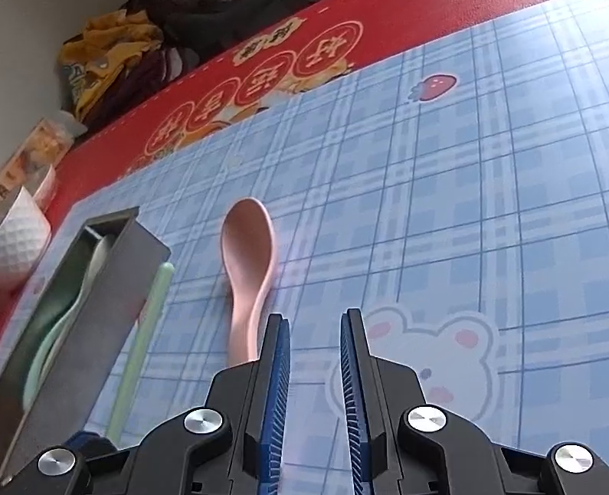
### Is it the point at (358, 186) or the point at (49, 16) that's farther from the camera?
The point at (49, 16)

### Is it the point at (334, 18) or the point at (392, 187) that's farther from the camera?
The point at (334, 18)

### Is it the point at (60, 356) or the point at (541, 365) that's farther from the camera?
The point at (60, 356)

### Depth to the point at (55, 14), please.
993 mm

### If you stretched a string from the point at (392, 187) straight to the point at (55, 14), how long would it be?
1176 mm

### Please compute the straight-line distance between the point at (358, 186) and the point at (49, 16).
1148 mm

